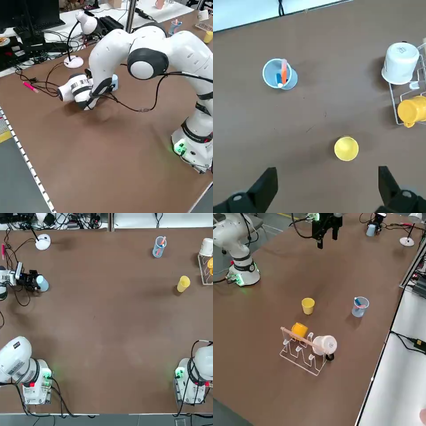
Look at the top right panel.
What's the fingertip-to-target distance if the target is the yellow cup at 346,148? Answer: Approx. 43.4 cm
